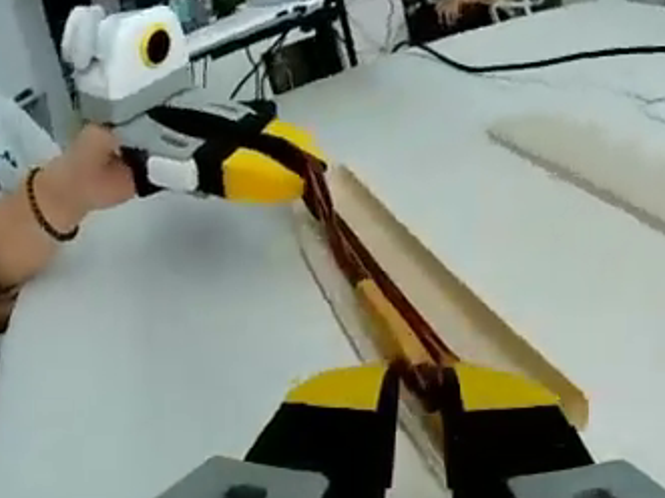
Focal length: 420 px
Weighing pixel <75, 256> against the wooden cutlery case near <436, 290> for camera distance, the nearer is the wooden cutlery case near <436, 290>.
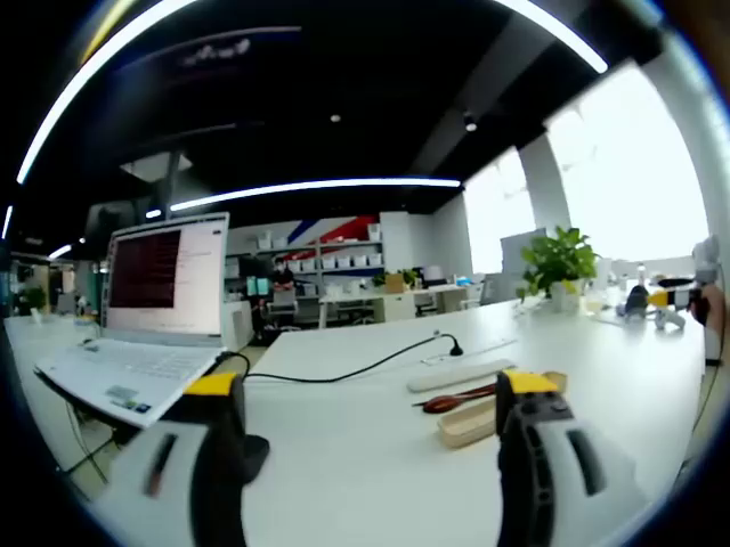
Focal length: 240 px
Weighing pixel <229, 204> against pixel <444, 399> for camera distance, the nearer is pixel <444, 399>.
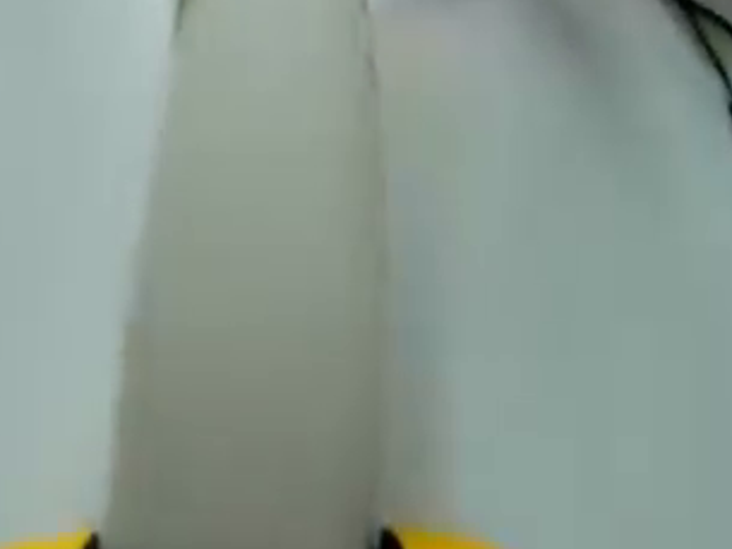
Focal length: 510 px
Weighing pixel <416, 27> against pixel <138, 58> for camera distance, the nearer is pixel <138, 58>.
